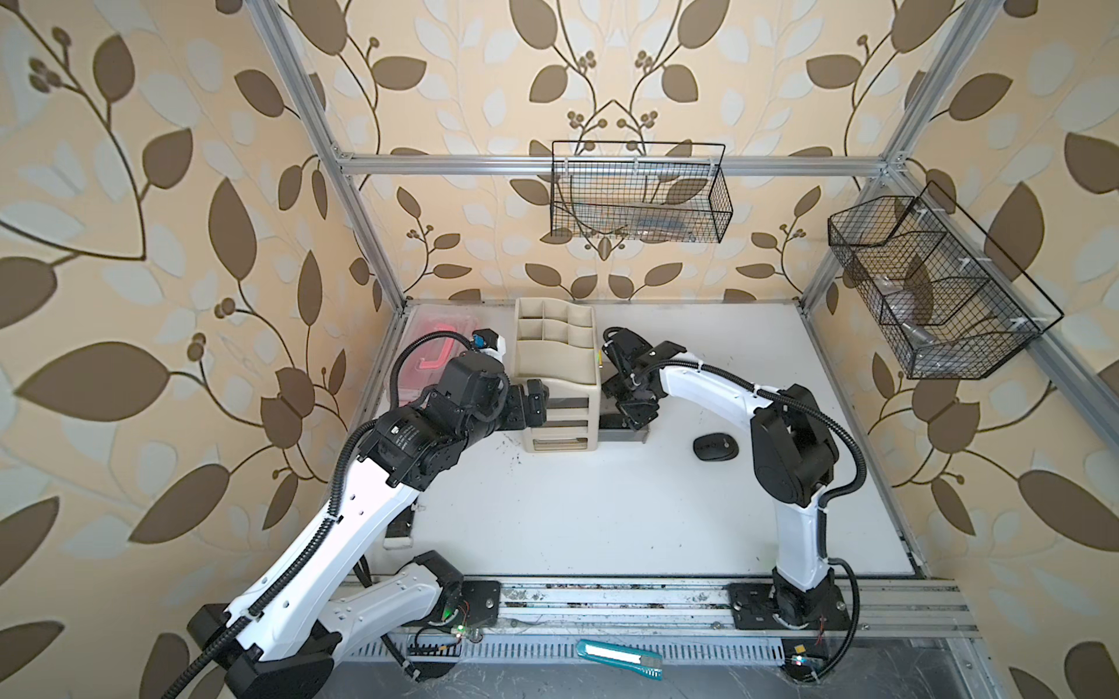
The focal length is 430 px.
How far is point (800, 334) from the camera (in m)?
1.172
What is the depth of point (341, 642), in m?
0.465
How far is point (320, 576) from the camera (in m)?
0.392
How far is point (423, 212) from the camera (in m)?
1.054
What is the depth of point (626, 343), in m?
0.770
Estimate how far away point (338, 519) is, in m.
0.414
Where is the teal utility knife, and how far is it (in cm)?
(650, 664), 68.4 cm
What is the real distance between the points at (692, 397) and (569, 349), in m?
0.259
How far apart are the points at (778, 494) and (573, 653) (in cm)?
44.1
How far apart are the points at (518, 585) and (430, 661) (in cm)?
18.0
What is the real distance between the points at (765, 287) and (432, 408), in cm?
103.7
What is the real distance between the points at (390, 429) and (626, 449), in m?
0.587
